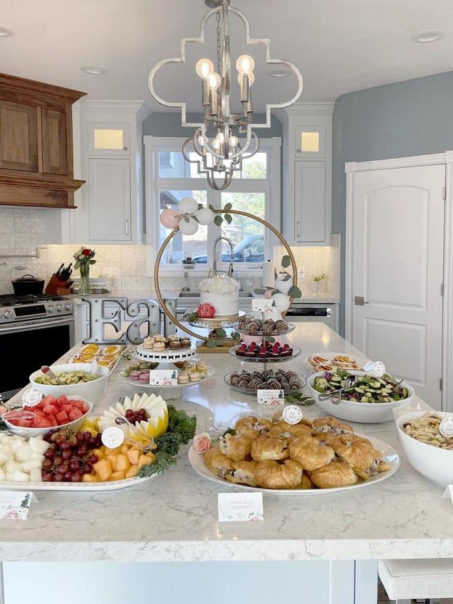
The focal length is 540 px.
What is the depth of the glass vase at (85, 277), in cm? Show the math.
Edge pixels: (84, 264), (85, 295)
True size ≈ 28.8 cm
Apparent size = √((85 − 84)² + (295 − 264)²) = 31 px
Distance from the camera = focal length × true size ÷ apparent size = 540 × 28.8 ÷ 31 = 501.7 cm
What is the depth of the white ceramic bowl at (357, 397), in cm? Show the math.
Edge pixels: (307, 382), (414, 395)
True size ≈ 33.4 cm
Apparent size = √((414 − 307)² + (395 − 382)²) = 108 px
Distance from the camera = focal length × true size ÷ apparent size = 540 × 33.4 ÷ 108 = 167.0 cm
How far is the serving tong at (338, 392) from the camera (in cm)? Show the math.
Edge pixels: (319, 400), (356, 377)
True size ≈ 13.7 cm
Apparent size = √((356 − 319)² + (400 − 377)²) = 44 px
Distance from the camera = focal length × true size ÷ apparent size = 540 × 13.7 ÷ 44 = 168.1 cm
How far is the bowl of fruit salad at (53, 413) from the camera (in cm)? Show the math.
Edge pixels: (6, 426), (92, 404)
True size ≈ 24.0 cm
Apparent size = √((92 − 6)² + (426 − 404)²) = 89 px
Distance from the camera = focal length × true size ÷ apparent size = 540 × 24.0 ÷ 89 = 145.6 cm
